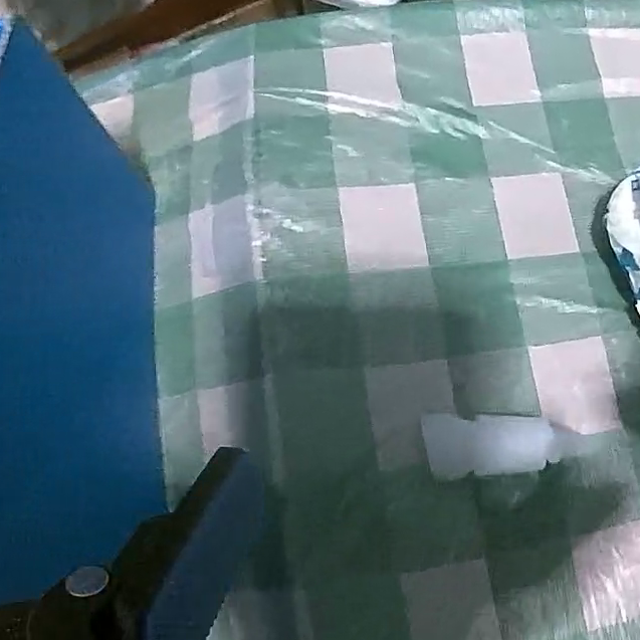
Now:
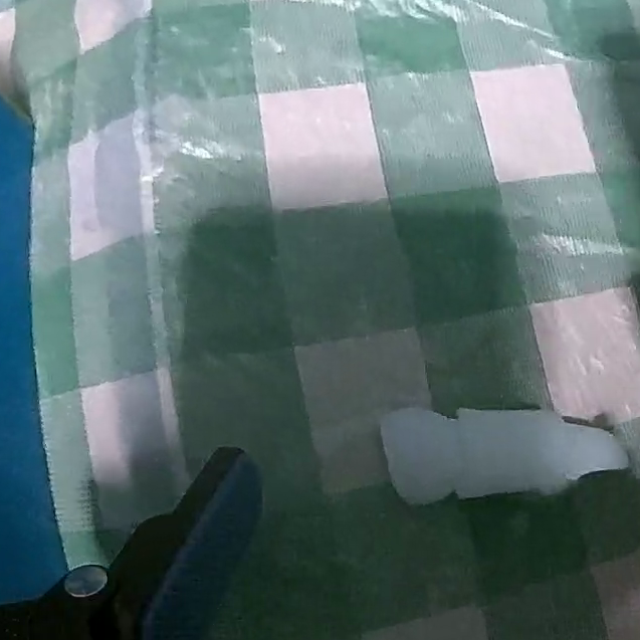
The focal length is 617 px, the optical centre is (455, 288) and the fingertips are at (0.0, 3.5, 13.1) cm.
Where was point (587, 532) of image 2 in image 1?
[566, 508]
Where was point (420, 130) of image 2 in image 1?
[454, 219]
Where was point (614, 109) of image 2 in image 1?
[594, 206]
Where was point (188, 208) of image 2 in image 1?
[287, 266]
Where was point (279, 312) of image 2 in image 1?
[352, 342]
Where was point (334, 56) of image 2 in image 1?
[392, 161]
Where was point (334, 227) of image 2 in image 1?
[391, 285]
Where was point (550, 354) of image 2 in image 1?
[542, 379]
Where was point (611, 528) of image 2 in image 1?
[585, 506]
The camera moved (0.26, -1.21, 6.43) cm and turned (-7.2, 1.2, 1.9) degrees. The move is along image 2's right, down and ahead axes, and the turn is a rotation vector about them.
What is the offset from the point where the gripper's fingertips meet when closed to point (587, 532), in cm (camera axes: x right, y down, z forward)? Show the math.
Match in image 1: (566, 508)
Lens distortion: significant, but it mostly cancels in the depth
Corrected for the turn = (566, 508) rotated by (7.2, -1.2, -1.9) degrees = (555, 420)
Shift in y = 420 - 532 = -112 px
Pixels from centre = 420 - 288 = 132 px
Depth = (focal length · move down - pixels from centre · move ahead) / shift = (617 · (-1.21) - 132 · 6.43) / (-112) = (-746.57 - 848.76) / (-112) = -1595.33 / (-112) = 14.2 cm
Right of the camera ≈ 3.3 cm
Down from the camera ≈ 6.1 cm
Offset = (right, down, depth) - fingertips = (3.3, 6.1, 14.2) - (0.0, 3.5, 13.1) = (3.3, 2.6, 1.1) cm
Between the fingers? no
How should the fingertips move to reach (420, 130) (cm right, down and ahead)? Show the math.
Match in image 1: (454, 219)
Lens distortion: small
Corrected for the turn = (454, 219) rotated by (7.2, -1.2, -1.9) degrees = (437, 139)
Shift in x = 437 - 420 = 17 px
Pixels from centre = 437 - 455 = -18 px
Depth = (focal length · move right - pixels from centre · move ahead) / shift = (617 · 0.26 - (-18) · 6.43) / 17 = (160.42 - (-115.74)) / 17 = 276.16 / 17 = 16.2 cm
Right of the camera ≈ -1.0 cm
Down from the camera ≈ -4.3 cm
Offset = (right, down, depth) - fingertips = (-1.0, -4.3, 16.2) - (0.0, 3.5, 13.1) = (-1.0, -7.8, 3.1) cm
Between the fingers? no
